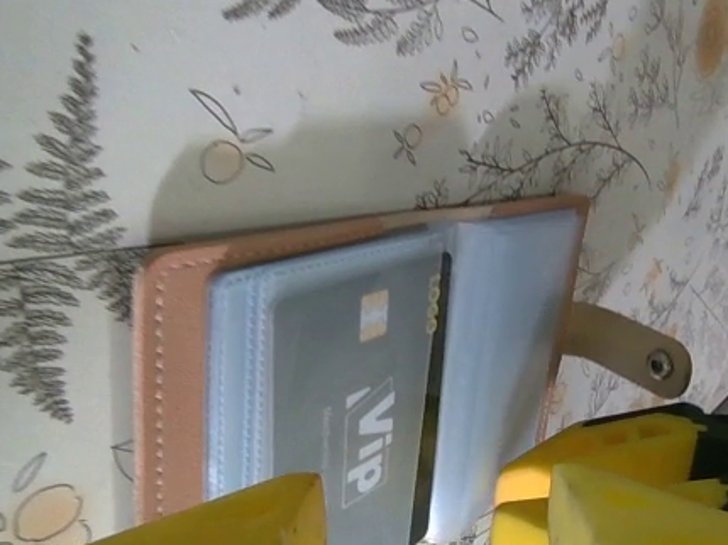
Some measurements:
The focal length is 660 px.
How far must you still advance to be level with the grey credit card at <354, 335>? ~5.3 cm
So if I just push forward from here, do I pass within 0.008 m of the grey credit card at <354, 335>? no
